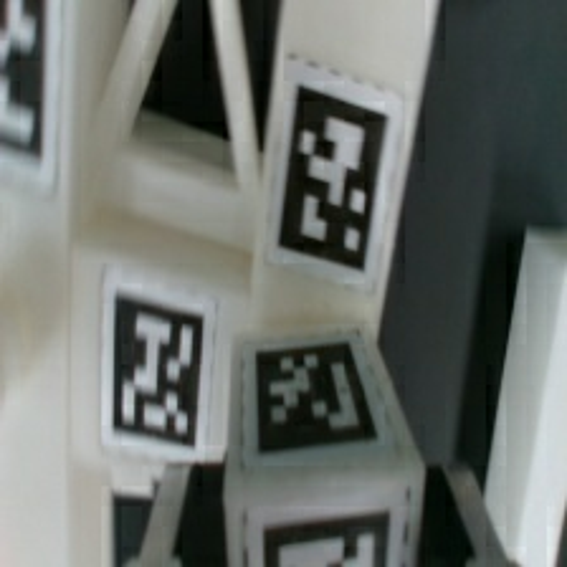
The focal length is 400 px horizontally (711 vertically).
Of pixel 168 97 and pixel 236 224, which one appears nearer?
pixel 236 224

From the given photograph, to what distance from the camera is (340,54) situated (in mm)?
86

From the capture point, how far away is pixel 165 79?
0.582 feet

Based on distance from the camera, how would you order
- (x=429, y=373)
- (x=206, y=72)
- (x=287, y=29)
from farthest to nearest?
(x=429, y=373) → (x=206, y=72) → (x=287, y=29)

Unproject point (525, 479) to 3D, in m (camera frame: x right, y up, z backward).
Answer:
(0.110, -0.052, -0.186)

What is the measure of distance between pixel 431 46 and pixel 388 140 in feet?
0.339

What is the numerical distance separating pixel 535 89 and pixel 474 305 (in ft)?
0.202

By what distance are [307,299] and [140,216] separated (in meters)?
0.042

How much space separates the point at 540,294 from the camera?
0.591 ft

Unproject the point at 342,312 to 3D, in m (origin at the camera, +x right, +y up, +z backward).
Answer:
(0.013, -0.005, -0.097)

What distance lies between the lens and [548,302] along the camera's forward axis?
0.175 metres

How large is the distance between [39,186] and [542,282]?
0.191 m

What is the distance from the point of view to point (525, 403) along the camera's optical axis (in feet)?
0.615

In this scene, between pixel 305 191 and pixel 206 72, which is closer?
pixel 305 191

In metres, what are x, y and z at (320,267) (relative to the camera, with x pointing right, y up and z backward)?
(0.008, 0.002, -0.094)

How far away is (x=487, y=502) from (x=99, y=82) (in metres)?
0.215

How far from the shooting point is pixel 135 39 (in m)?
0.092

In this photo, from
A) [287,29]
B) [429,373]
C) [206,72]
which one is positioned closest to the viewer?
[287,29]

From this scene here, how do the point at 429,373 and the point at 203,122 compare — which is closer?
the point at 203,122

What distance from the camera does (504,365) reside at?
0.205 m

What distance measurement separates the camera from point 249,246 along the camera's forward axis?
3.95 inches

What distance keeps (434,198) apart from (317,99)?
11.9 centimetres

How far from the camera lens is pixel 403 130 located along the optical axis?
3.54 inches
